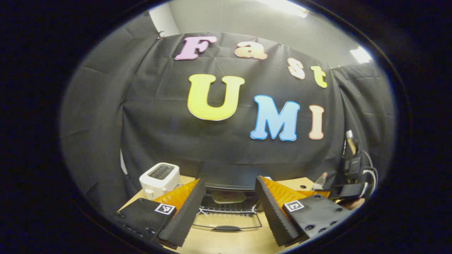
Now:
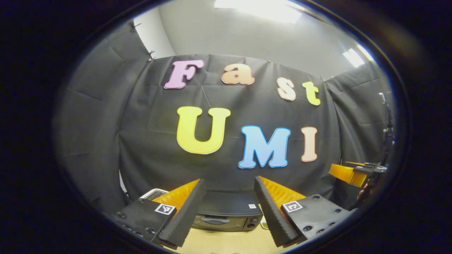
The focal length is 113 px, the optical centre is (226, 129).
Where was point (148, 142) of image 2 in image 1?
[155, 112]
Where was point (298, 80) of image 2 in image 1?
[307, 63]
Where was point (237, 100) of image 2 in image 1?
[250, 71]
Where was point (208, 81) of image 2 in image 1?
[221, 54]
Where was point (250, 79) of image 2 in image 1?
[263, 55]
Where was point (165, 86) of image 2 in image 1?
[176, 57]
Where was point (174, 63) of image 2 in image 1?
[186, 39]
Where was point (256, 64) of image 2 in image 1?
[267, 44]
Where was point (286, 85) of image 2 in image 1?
[296, 65]
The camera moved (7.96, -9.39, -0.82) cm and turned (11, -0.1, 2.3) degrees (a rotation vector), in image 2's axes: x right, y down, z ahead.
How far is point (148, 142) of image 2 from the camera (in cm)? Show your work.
Same point in image 1: (155, 112)
Lens distortion: too large to triangulate
Depth ~ 67.8 cm
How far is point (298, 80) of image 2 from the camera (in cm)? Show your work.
Same point in image 1: (307, 63)
Lens distortion: too large to triangulate
Depth ~ 80.8 cm
